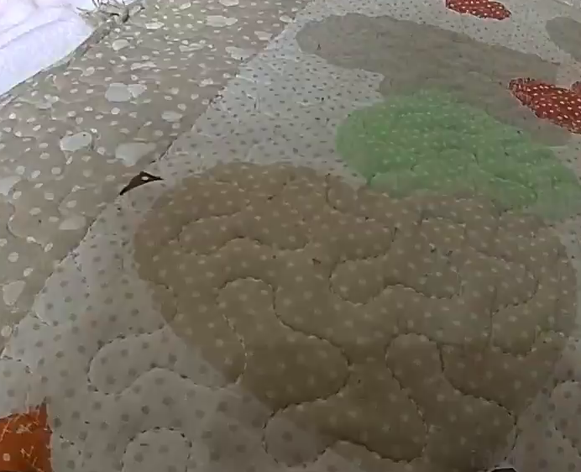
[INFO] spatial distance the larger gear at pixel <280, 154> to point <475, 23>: can't see any larger gear
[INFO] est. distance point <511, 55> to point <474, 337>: 22 cm
